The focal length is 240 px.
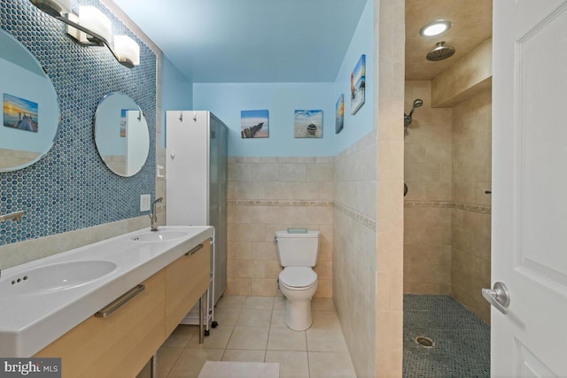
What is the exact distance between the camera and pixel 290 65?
2293 millimetres

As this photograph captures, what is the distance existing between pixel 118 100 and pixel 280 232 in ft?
5.75

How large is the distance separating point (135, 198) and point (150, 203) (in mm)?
166

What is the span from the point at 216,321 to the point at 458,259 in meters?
2.49

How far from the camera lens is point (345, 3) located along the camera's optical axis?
1500 millimetres

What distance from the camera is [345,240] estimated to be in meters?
2.02

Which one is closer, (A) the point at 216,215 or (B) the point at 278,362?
(B) the point at 278,362

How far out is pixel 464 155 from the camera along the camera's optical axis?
2.39 m

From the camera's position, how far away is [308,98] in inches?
106

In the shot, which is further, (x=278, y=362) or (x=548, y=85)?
(x=278, y=362)

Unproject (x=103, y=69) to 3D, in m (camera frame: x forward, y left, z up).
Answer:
(1.45, 1.10, 0.73)

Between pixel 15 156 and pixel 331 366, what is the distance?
2.11 m

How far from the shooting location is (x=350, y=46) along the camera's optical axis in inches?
75.6

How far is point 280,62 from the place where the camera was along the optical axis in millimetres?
2248

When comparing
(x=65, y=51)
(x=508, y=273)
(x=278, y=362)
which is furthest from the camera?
(x=278, y=362)

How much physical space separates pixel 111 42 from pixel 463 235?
3.36 metres

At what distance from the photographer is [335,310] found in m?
2.41

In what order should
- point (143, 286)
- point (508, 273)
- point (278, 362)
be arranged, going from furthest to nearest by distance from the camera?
point (278, 362) → point (143, 286) → point (508, 273)

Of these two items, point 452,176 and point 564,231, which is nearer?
point 564,231

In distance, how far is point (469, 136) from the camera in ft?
7.61

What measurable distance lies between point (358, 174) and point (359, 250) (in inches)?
20.3

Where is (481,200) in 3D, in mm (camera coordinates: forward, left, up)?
(2178, -1817, -106)

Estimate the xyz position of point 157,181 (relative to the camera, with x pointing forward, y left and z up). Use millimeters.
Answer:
(2006, 1067, 60)
